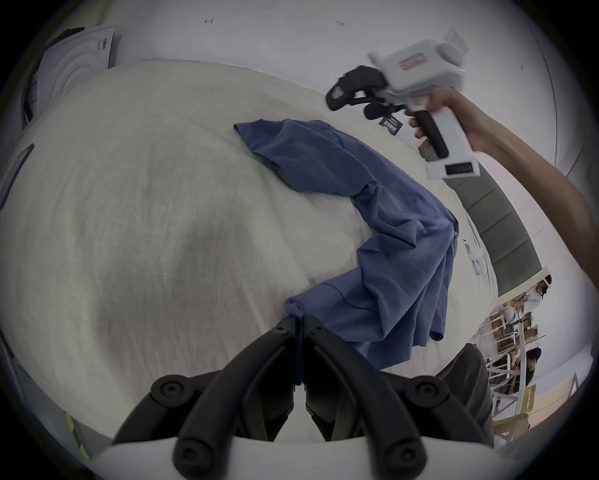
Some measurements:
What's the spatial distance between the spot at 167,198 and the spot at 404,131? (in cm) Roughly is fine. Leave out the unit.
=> 145
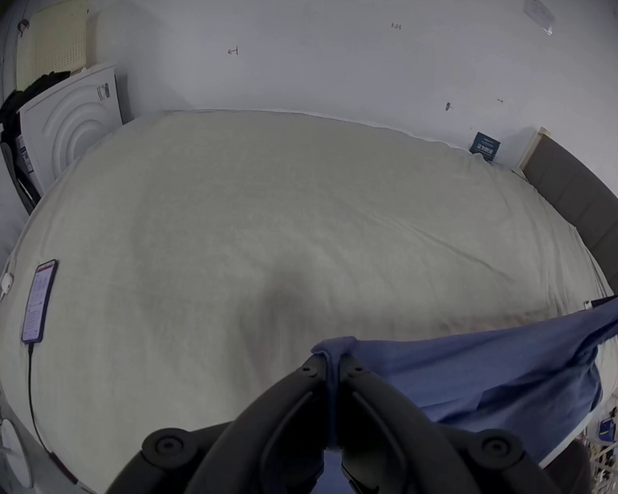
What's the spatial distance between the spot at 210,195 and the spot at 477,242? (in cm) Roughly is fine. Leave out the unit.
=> 53
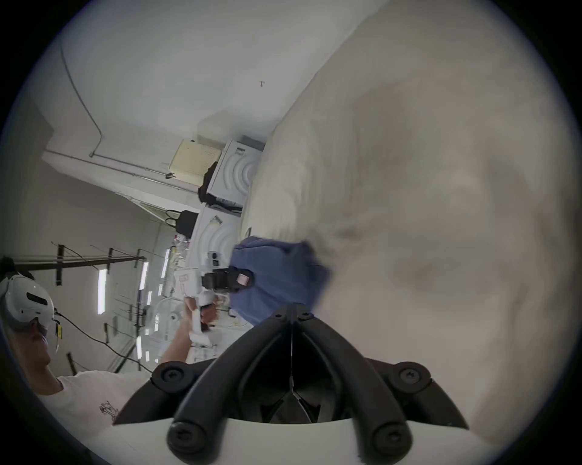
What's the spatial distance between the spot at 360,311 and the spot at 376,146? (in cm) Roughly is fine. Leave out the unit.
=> 21
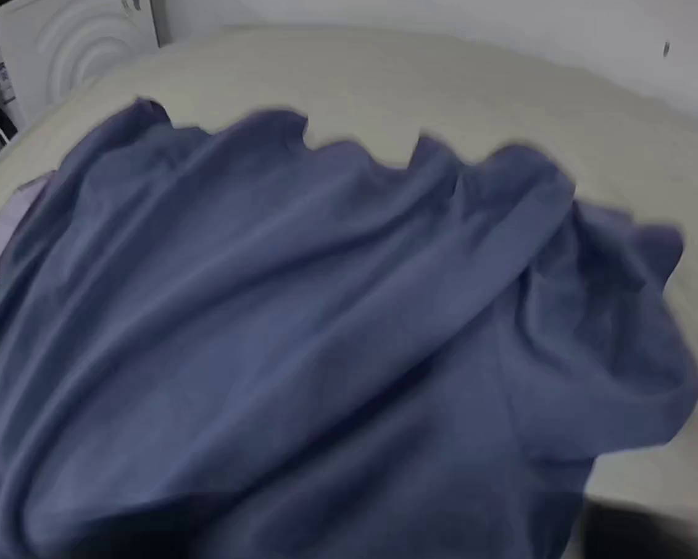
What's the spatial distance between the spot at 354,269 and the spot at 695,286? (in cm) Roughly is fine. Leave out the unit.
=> 22
